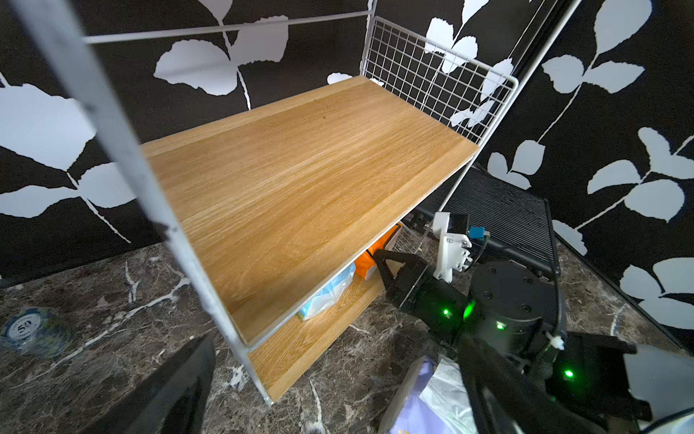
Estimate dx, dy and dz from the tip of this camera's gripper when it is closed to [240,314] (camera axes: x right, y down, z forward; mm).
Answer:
(-57, 5, 44)

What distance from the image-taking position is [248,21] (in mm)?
290

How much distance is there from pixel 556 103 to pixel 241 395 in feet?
2.734

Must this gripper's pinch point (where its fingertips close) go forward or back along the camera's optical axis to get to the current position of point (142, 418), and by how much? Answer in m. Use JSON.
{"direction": "back", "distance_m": 0.040}

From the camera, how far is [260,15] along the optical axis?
29.2 cm

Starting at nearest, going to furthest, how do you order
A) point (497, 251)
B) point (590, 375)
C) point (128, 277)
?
point (590, 375)
point (128, 277)
point (497, 251)

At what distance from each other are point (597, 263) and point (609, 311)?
0.542 ft

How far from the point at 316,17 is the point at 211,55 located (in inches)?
5.55

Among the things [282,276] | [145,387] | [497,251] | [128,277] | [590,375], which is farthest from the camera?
[497,251]

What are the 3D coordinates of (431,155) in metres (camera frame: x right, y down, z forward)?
(0.092, -0.053, 0.249)

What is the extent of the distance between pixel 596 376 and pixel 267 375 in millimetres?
330

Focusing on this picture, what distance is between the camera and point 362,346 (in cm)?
36.9

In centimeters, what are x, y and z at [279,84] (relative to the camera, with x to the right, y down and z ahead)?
(-9.0, -17.3, 35.7)

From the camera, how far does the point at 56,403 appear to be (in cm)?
28.3

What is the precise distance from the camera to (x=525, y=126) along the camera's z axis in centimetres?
64.1

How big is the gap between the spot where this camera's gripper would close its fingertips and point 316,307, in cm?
26.5

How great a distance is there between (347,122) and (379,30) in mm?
223

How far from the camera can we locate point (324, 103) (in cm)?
28.4

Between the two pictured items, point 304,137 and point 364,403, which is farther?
point 364,403

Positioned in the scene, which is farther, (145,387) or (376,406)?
(376,406)

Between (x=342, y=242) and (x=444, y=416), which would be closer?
(x=342, y=242)

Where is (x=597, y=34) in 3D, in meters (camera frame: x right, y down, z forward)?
(0.525, -0.337, 0.495)

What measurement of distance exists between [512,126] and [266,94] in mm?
660

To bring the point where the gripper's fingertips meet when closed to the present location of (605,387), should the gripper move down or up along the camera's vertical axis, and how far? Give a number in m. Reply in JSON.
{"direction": "down", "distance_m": 0.075}

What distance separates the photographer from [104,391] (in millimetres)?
295

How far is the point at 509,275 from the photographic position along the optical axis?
21.4 centimetres

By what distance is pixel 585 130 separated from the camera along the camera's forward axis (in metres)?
0.548
